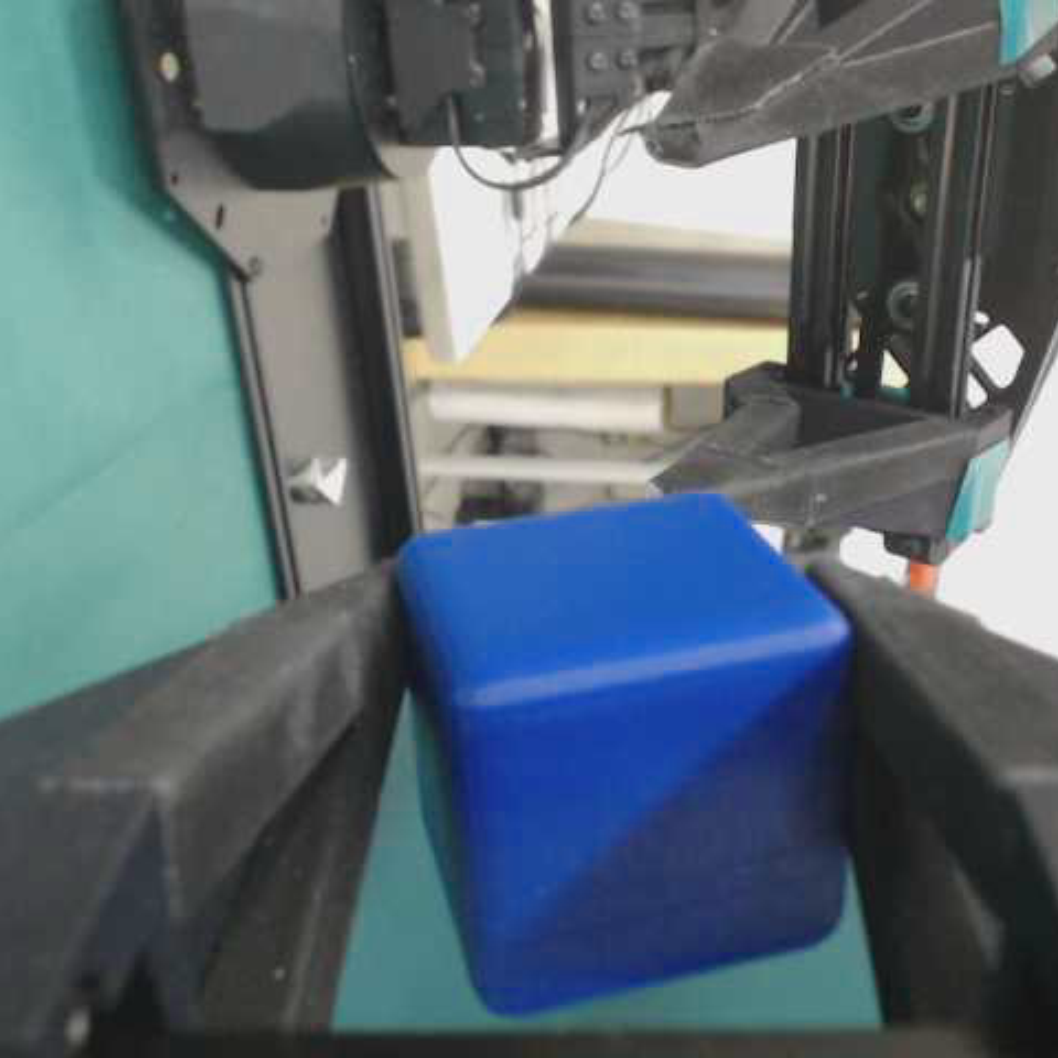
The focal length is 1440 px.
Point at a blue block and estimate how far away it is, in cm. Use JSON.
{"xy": [631, 717], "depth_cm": 12.6}
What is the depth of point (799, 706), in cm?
13.2
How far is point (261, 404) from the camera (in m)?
0.679
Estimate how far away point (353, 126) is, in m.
0.589
